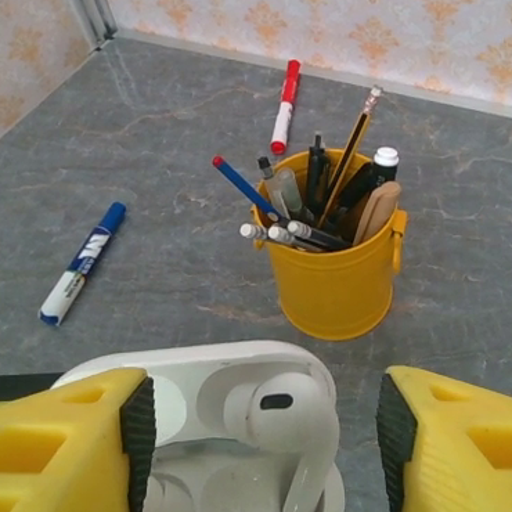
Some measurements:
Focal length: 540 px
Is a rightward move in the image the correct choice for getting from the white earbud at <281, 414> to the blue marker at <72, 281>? no
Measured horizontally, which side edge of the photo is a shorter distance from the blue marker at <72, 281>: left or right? left
